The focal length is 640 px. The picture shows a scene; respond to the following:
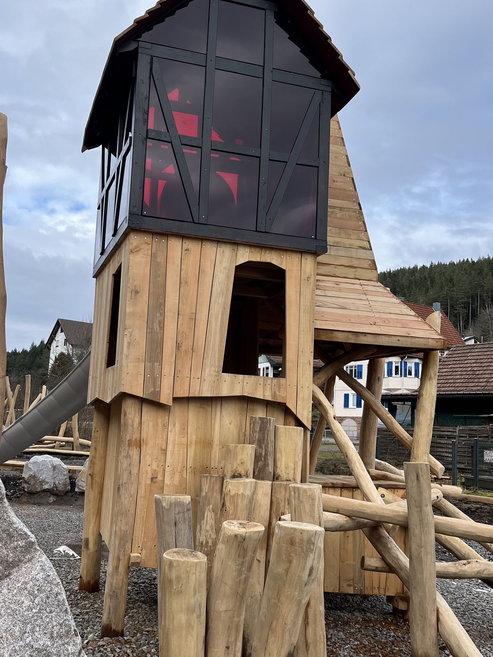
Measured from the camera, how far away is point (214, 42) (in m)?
6.44

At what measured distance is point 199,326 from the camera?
6109mm

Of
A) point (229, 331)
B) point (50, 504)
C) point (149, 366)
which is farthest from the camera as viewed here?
point (50, 504)

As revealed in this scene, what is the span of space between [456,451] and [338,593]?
35.4 feet

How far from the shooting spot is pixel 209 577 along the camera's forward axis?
150 inches

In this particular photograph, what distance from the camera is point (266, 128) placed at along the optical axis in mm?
6487

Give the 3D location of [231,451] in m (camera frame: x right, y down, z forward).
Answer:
(-0.12, 0.95, 4.88)

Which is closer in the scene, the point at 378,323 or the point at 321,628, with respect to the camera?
the point at 321,628

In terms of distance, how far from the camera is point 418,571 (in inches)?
196

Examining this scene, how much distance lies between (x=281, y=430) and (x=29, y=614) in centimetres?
247

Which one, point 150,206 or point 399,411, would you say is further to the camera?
point 399,411

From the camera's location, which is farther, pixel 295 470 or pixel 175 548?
pixel 295 470

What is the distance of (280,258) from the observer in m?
6.46

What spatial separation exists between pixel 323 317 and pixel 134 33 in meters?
3.51

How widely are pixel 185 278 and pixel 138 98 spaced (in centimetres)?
180

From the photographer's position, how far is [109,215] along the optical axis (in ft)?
24.5

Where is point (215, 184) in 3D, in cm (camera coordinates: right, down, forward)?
(-31, -143, 628)

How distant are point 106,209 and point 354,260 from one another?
3.17 meters

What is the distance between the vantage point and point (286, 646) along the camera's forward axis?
141 inches

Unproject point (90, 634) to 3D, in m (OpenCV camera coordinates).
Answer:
(-1.40, 2.73, 5.60)

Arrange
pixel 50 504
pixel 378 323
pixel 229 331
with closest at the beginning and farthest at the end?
pixel 378 323, pixel 229 331, pixel 50 504

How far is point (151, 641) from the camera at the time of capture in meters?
5.56

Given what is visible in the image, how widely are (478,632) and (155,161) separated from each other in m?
5.68
